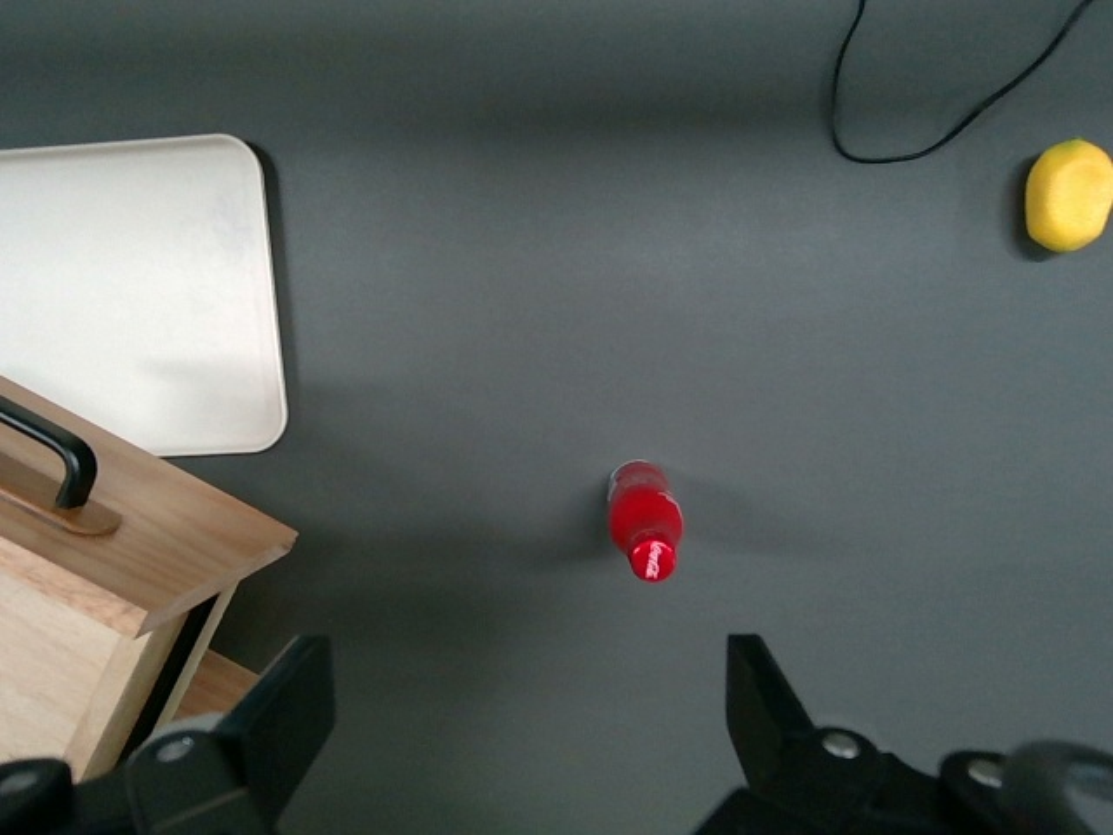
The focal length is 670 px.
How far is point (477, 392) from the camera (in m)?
0.589
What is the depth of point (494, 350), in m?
0.584
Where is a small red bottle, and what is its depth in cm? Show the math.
Location: (644, 517)
Edge pixels: (607, 521), (684, 521)
Apparent size = 684 - 607 = 77 px
Physical size: about 5.5 cm
Distance = focal length * physical size / apparent size = 670 * 5.5 / 77 = 47.9 cm
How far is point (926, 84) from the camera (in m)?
0.544
